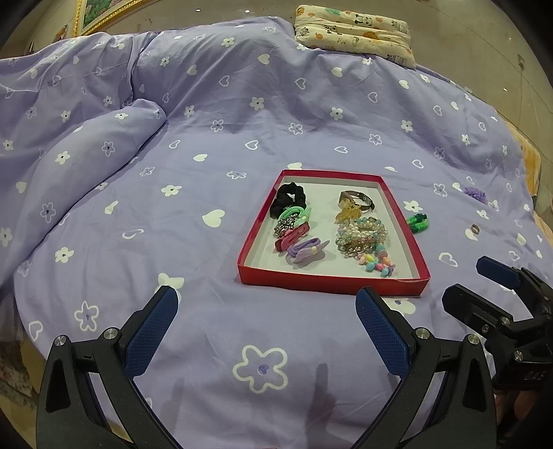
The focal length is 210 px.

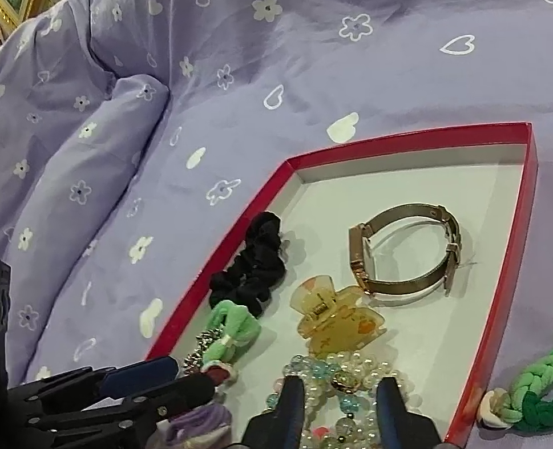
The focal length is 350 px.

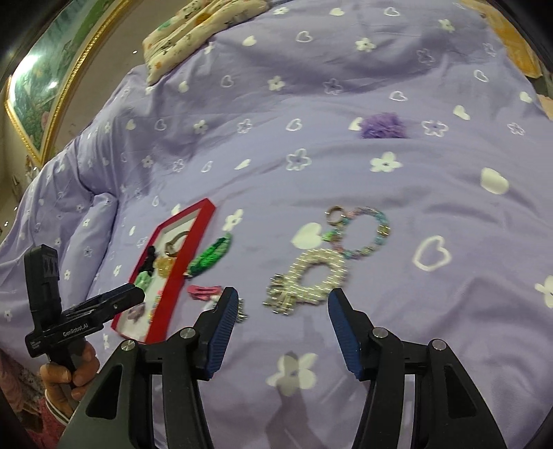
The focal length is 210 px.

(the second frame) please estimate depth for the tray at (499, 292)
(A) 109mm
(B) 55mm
(A) 109mm
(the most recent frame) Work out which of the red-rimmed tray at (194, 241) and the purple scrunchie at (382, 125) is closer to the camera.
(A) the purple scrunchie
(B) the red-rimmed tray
(A) the purple scrunchie
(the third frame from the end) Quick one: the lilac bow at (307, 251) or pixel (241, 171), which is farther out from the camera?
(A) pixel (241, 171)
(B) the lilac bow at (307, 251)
(A) pixel (241, 171)
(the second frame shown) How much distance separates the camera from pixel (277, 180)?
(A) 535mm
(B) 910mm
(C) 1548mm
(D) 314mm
(D) 314mm
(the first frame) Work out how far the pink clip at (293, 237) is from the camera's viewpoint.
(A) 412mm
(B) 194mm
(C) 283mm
(C) 283mm
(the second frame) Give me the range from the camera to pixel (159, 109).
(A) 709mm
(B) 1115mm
(A) 709mm
